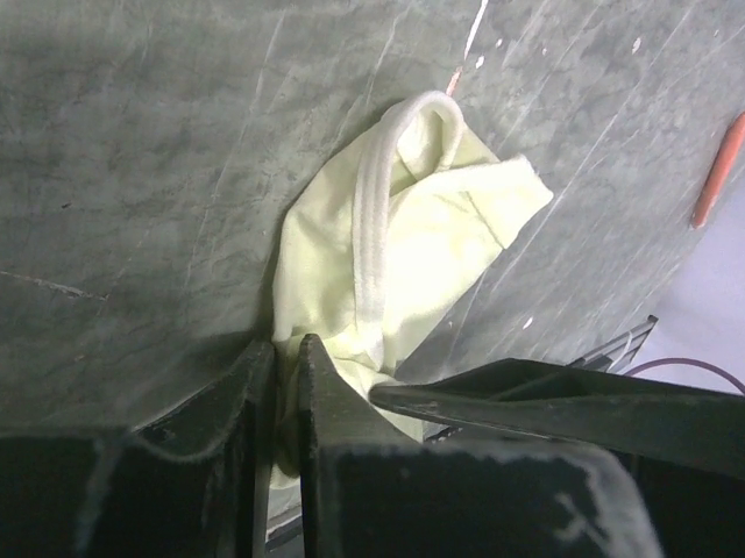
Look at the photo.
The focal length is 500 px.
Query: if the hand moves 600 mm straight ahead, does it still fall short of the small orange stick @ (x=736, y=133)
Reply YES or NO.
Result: NO
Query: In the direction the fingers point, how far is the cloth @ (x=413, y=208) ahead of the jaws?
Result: 28 mm from the fingertips.
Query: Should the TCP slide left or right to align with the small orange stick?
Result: Right, as far as I can tell.
